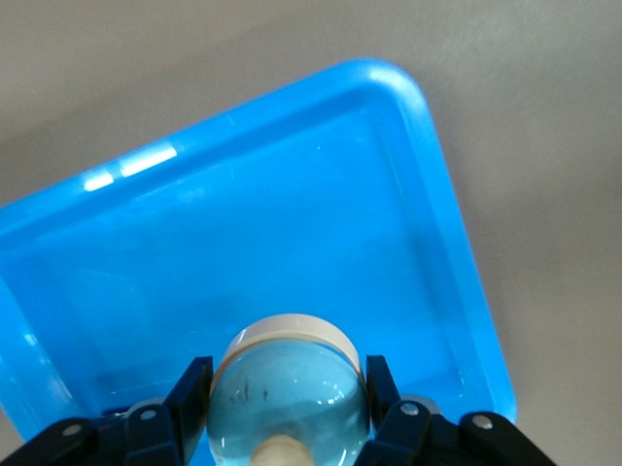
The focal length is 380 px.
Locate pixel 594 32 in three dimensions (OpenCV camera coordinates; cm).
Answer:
(16.1, -11.6, 21.4)

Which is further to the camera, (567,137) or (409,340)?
(409,340)

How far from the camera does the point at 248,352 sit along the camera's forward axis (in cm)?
13.3

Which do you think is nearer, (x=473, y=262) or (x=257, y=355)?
(x=257, y=355)

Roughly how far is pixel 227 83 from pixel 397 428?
0.687ft

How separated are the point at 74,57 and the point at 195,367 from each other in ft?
0.693

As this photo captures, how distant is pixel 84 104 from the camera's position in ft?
0.783

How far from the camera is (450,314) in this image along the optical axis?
0.795 ft

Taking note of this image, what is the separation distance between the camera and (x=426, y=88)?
0.740 feet

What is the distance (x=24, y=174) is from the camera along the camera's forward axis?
252 millimetres

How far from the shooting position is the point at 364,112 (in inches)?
8.90

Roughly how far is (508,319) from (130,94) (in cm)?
29.2

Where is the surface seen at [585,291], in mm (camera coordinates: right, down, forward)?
(184, 39, 252)

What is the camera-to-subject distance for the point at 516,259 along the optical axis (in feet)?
0.816

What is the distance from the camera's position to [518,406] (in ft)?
0.908

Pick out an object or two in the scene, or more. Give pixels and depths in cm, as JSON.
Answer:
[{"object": "tray floor", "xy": [292, 223], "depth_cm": 24.8}, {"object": "light-blue bell", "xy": [288, 398], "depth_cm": 12.0}]

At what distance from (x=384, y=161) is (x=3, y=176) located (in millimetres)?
256
